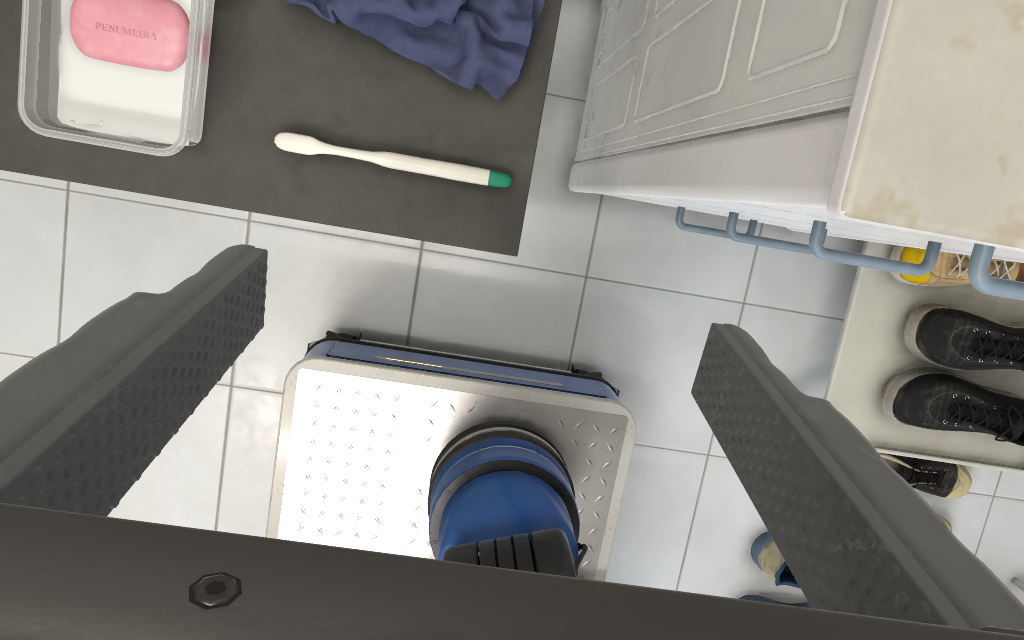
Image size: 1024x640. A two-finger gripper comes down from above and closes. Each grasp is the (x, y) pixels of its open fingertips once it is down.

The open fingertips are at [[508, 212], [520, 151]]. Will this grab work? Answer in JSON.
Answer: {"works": false, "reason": "off_balance"}

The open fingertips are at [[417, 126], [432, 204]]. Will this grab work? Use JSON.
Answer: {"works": true}

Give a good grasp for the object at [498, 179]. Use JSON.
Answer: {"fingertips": [[393, 182], [400, 140]]}

